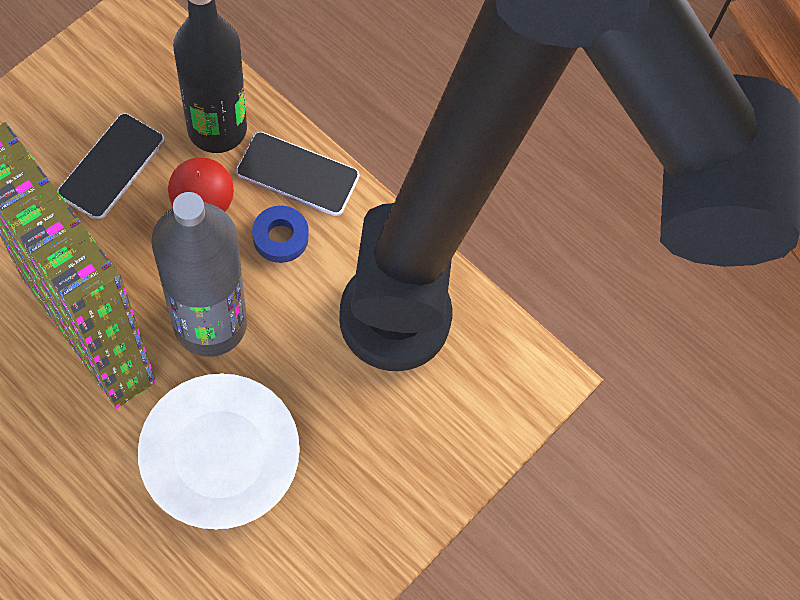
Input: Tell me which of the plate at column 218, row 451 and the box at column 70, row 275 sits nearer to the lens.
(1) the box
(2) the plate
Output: 1
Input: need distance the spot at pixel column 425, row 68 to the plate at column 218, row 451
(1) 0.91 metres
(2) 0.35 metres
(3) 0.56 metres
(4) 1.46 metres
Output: 4
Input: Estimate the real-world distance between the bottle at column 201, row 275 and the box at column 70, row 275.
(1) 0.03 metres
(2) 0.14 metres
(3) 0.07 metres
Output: 2
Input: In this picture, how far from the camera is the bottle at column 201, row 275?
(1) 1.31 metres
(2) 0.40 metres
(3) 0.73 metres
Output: 1
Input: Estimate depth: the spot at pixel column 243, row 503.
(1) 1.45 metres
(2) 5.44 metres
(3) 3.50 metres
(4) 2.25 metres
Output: 1
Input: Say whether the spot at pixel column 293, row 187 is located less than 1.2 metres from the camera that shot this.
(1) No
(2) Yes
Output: 1
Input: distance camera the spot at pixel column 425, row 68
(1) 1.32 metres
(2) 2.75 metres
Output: 2
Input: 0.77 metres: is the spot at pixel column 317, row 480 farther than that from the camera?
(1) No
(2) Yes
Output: 2
